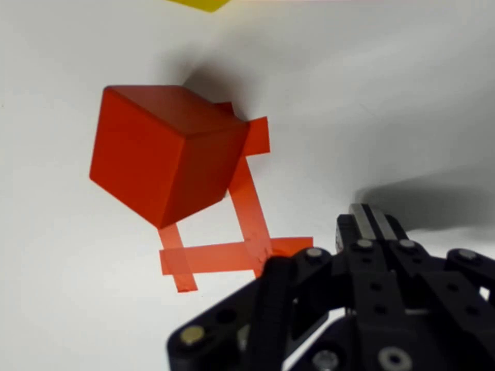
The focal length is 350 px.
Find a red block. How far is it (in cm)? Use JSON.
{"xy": [169, 139], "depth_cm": 14.5}
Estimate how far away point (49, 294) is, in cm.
31.6
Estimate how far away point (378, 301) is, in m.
0.088
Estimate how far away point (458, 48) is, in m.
0.139
